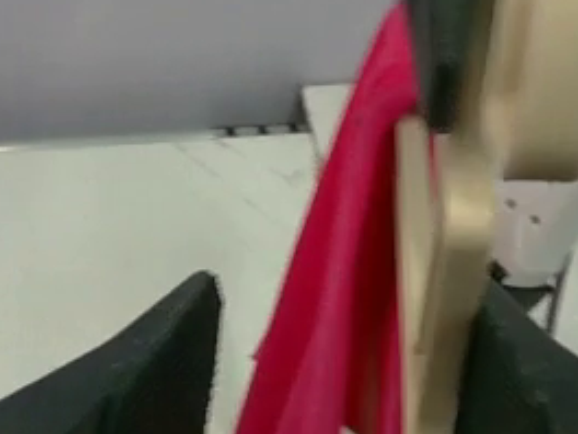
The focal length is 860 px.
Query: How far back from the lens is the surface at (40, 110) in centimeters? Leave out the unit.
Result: 76.7
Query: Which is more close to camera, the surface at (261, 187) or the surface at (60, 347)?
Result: surface at (60, 347)
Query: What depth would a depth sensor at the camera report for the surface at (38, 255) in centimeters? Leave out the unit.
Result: 67.4
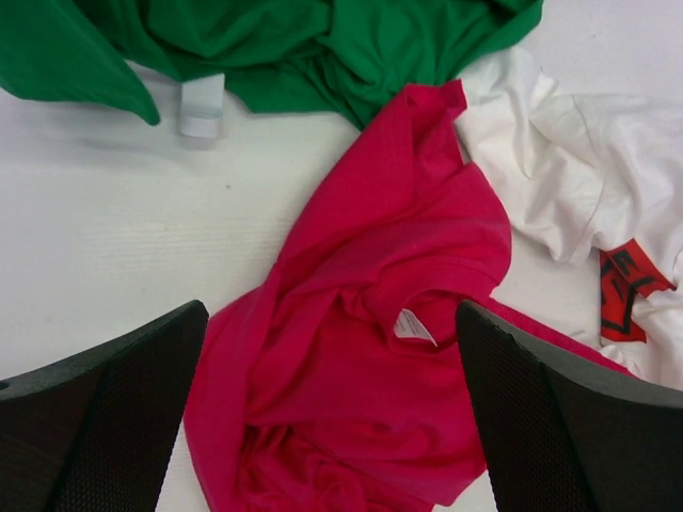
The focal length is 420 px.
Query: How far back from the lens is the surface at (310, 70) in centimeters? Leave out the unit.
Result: 32.5
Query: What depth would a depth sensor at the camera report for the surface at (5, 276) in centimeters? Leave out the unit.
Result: 28.6
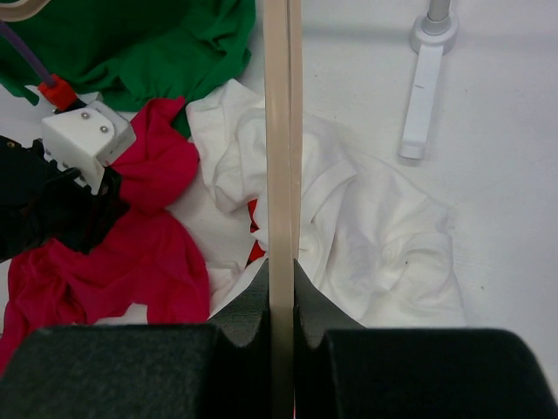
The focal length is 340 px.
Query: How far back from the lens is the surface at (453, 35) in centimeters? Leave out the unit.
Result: 44.3
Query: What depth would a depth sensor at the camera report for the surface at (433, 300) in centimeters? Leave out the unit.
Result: 36.9
